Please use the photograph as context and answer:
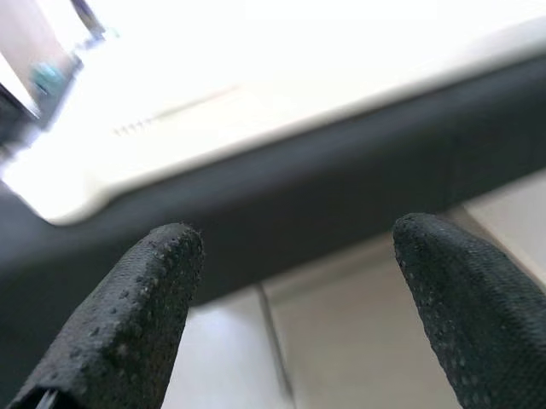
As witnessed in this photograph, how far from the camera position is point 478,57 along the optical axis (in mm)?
249

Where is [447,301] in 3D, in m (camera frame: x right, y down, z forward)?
(0.037, 0.022, 0.075)

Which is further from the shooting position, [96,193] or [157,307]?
[96,193]

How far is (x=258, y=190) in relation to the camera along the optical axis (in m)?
0.245

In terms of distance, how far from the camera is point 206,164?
249mm

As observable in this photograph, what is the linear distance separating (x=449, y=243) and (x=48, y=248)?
26.1 centimetres

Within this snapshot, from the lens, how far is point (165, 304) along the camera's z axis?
7.2cm

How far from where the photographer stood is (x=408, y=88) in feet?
0.809

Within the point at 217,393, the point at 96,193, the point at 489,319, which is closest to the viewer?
the point at 489,319

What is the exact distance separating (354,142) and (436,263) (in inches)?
7.18

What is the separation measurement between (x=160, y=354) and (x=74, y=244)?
0.686 ft

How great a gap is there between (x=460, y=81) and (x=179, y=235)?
25.6cm

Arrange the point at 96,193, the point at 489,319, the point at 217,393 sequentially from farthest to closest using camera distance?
the point at 217,393 → the point at 96,193 → the point at 489,319

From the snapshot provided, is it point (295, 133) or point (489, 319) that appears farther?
point (295, 133)

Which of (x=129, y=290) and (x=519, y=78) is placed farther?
(x=519, y=78)

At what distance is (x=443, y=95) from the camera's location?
0.258 metres

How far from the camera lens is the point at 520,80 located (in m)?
0.255

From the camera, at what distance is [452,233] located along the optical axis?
3.19 inches

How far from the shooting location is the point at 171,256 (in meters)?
0.079

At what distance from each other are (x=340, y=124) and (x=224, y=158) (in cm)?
8.9

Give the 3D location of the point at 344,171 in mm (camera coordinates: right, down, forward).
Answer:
(48, -23, 250)

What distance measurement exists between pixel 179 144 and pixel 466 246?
0.207 m

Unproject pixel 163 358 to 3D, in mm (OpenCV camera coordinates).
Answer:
(-24, 32, 70)
